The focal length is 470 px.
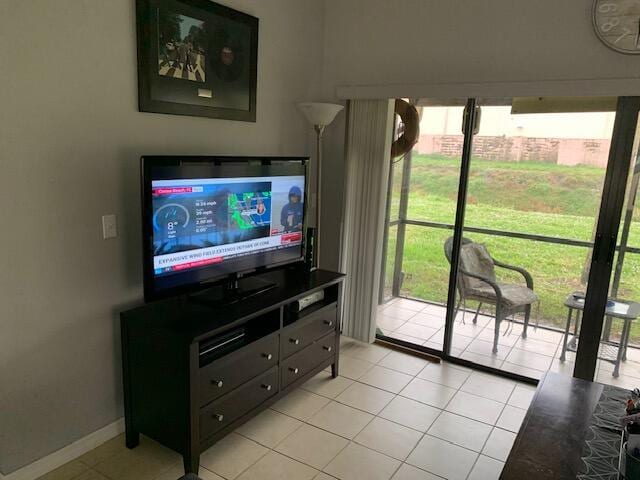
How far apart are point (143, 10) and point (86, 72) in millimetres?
428

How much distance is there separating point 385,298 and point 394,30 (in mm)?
2028

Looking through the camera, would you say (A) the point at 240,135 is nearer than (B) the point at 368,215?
Yes

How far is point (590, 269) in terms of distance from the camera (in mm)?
2873

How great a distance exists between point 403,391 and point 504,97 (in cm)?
197

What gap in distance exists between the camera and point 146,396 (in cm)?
222

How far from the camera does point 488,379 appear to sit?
322cm

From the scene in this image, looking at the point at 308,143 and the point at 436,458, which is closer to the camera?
the point at 436,458

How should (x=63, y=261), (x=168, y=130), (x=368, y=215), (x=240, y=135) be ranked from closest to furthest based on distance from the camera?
(x=63, y=261)
(x=168, y=130)
(x=240, y=135)
(x=368, y=215)

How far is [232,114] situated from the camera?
2.81 m

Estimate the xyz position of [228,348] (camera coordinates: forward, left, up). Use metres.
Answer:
(2.26, 0.44, -0.52)

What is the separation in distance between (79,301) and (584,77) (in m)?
2.91

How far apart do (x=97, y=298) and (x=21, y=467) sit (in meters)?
0.77

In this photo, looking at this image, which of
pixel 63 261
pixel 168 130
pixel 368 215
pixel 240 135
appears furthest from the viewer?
pixel 368 215

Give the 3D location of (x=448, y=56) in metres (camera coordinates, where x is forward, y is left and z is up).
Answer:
(3.03, -0.83, 1.18)

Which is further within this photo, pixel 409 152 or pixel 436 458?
pixel 409 152

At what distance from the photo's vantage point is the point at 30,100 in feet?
6.12

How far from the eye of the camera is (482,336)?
11.6 feet

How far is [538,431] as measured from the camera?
1777 millimetres

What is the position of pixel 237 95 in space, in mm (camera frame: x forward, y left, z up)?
(2830, 496, 868)

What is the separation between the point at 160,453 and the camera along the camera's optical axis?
230 centimetres

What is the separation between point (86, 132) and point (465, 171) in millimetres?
2330

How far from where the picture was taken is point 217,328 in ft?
6.91
